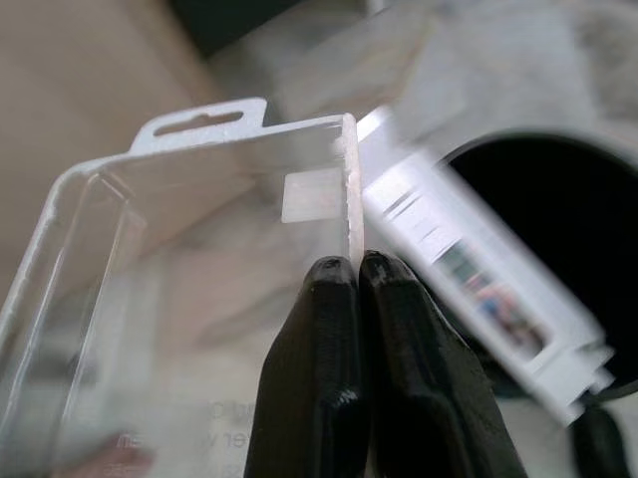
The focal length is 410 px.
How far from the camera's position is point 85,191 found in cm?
14.5

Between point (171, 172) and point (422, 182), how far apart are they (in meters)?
0.334

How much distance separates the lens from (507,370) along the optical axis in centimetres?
39.5

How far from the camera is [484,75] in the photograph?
0.820 metres

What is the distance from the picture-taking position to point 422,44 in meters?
0.849

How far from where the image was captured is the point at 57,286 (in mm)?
132

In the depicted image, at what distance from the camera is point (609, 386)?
1.274 ft

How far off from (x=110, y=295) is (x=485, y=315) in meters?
0.355

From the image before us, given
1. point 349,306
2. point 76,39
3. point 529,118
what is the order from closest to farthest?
1. point 349,306
2. point 76,39
3. point 529,118

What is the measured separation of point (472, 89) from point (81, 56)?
704mm

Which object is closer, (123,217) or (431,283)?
(123,217)

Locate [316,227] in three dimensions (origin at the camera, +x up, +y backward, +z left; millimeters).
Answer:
(3, -134, 2)

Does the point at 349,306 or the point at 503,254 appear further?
the point at 503,254

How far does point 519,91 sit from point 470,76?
0.103m

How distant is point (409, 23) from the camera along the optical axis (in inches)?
33.99

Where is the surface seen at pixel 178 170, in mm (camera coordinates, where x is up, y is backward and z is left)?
(24, -147, 52)

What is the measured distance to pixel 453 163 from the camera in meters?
0.487

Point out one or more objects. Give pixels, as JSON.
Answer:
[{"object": "clear plastic blister pack", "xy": [198, 290]}]
